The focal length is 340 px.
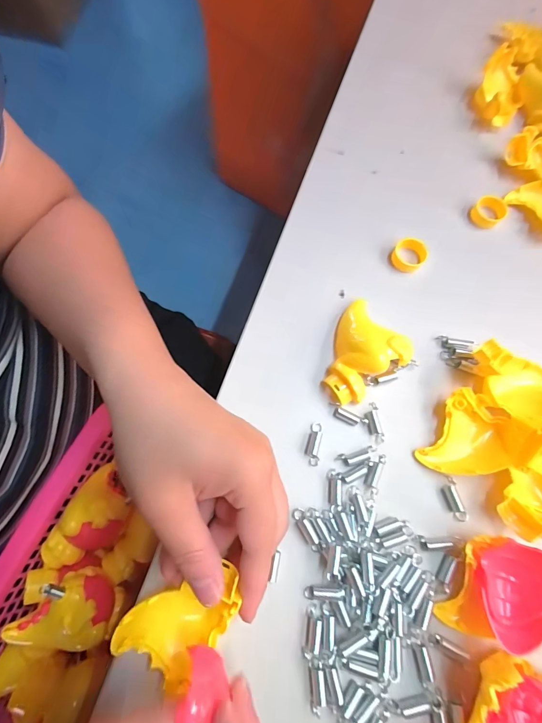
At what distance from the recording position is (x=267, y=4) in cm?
66.8

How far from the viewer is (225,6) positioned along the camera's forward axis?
73.2 centimetres

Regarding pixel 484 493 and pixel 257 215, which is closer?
pixel 484 493

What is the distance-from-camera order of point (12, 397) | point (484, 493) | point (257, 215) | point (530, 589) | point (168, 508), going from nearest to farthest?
point (168, 508) < point (530, 589) < point (484, 493) < point (12, 397) < point (257, 215)

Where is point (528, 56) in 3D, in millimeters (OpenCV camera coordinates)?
(240, -284, 317)

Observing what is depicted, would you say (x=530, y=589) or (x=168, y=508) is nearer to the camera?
(x=168, y=508)

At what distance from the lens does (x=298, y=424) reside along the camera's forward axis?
24.3 centimetres

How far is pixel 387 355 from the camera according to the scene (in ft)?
0.752

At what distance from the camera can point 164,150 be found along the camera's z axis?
1457 millimetres

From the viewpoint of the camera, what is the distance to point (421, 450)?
23.4cm

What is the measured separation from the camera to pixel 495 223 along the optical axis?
11.03 inches

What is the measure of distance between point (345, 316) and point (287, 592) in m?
0.185

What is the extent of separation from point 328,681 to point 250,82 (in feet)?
3.622

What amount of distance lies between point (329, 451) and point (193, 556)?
107mm

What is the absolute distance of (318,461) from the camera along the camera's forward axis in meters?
0.232

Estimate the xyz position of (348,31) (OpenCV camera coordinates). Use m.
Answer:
(0.138, -0.588, 0.603)

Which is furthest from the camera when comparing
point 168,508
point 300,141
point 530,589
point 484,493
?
point 300,141

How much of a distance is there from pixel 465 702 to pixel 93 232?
39.1 centimetres

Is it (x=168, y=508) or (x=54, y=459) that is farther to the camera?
(x=54, y=459)

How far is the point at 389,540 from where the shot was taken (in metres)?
0.216

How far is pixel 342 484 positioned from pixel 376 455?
0.030 m

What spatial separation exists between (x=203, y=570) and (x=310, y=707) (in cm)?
10.6

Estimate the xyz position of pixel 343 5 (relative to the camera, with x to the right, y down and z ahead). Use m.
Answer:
(0.122, -0.598, 0.567)
